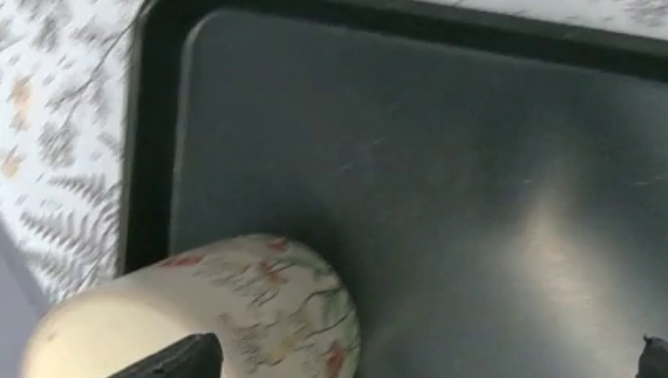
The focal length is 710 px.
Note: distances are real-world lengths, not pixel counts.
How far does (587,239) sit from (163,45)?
0.219 meters

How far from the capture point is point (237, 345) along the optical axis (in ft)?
0.863

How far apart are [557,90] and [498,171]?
44 millimetres

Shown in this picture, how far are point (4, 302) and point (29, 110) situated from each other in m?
0.115

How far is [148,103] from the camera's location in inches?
14.32

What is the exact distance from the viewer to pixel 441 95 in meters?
0.323

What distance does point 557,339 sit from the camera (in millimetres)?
314

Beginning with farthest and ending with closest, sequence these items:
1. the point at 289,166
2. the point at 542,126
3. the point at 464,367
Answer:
the point at 289,166 > the point at 464,367 > the point at 542,126

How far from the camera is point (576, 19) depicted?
297mm

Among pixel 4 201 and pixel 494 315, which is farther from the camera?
pixel 4 201

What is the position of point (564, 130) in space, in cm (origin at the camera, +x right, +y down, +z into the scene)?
(10.0, -2.6, 30.3)

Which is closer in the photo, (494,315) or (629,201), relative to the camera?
(629,201)

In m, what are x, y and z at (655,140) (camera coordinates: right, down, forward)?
(0.136, -0.021, 0.289)

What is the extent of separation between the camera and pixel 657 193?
0.291 metres

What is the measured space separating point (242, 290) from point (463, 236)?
10.4cm

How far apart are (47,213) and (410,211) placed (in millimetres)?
207

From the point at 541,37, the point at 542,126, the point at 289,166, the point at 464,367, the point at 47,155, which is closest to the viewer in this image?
the point at 541,37

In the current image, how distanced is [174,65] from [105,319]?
0.483 feet

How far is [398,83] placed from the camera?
0.330 metres

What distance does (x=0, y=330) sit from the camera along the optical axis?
0.434 meters

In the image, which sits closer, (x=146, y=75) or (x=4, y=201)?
(x=146, y=75)

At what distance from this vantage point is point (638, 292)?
0.298 metres

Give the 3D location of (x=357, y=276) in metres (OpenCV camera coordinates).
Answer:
(0.012, 0.043, 0.349)
